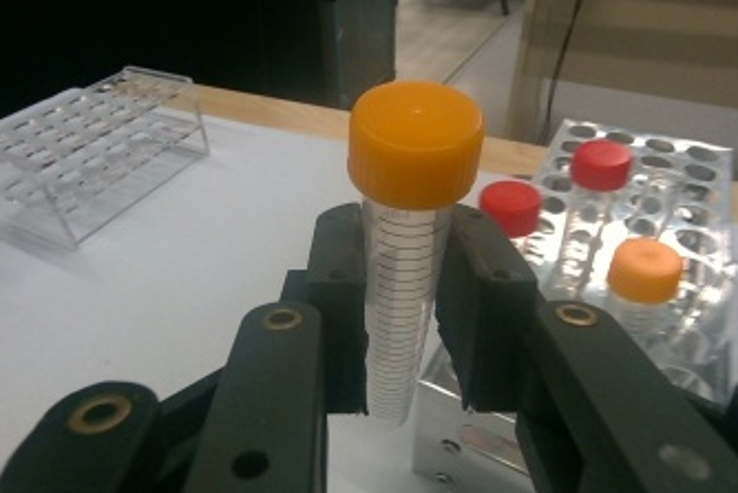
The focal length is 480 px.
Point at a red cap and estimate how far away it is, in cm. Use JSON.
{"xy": [602, 155], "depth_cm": 17.7}
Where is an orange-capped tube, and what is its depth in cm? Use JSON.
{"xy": [416, 122], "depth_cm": 6.5}
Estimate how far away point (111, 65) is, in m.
1.166
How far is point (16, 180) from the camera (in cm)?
34.6
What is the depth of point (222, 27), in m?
1.406
